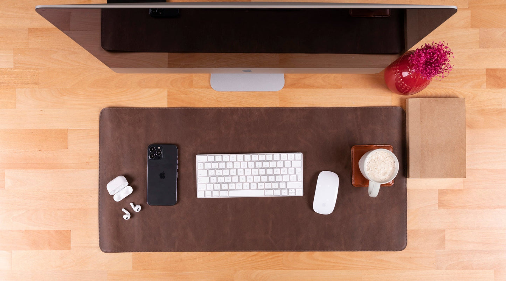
Query: What gripper opening do I need for the red ceramic vase? Reply in plain English.
Result: Around 101mm across.
Query: What gripper opening do I need for the black iphone? Reply in plain English.
Result: Around 77mm across.
Query: How far is the imac aluminum stand from where the picture was taken? Reply in plain English.
Result: Somewhere near 895mm.
Query: Quick question, how long is the imac aluminum stand? Reply in plain English.
Result: Around 195mm, longest side.
Query: Next: overall length of the black iphone. Reply in plain English.
Result: I'd put the black iphone at 157mm.
Query: How far away from the viewer does the red ceramic vase sit? Reply in plain English.
Result: Somewhere near 834mm.
Query: Roughly how long would you say the white wireless keyboard is? Reply in plain English.
Result: Somewhere around 276mm.
